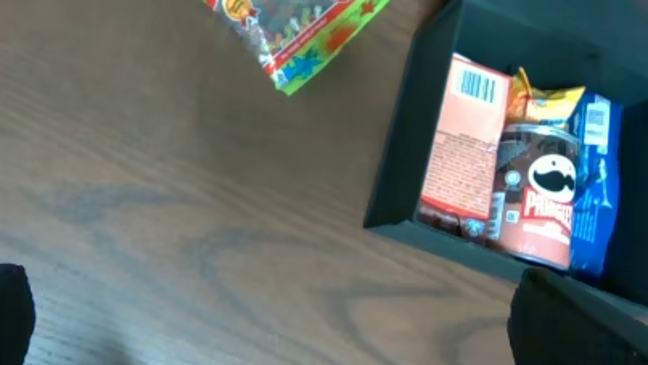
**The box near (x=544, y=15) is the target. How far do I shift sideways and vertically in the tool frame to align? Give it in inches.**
It's 8.7 in right and 1.7 in down.

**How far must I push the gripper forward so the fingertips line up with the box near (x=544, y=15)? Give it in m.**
0.340 m in the pointing direction.

